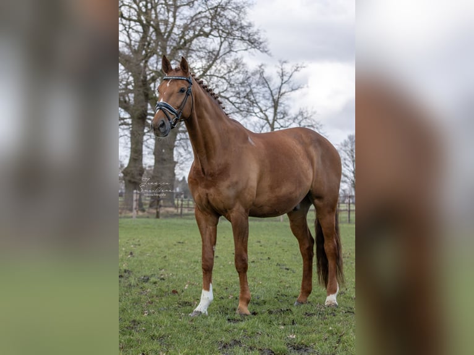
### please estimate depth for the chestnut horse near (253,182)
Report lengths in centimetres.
approx. 488.8 centimetres

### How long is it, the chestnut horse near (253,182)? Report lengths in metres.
approx. 2.520 metres

